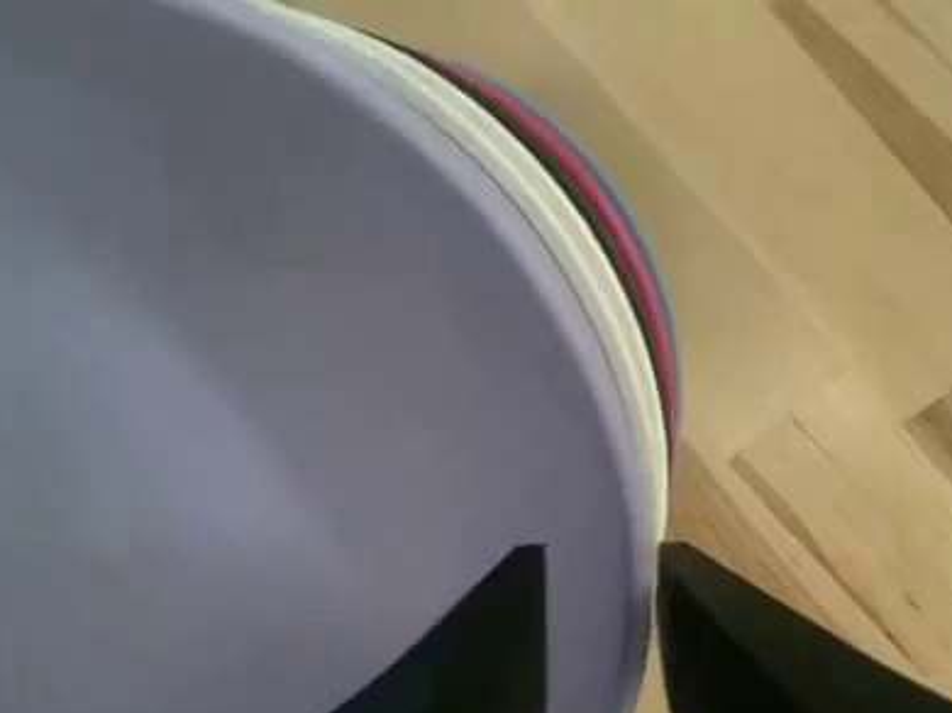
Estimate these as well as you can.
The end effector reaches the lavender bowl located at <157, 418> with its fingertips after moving 7.9 centimeters left, 1.0 centimeters up and 3.8 centimeters forward.
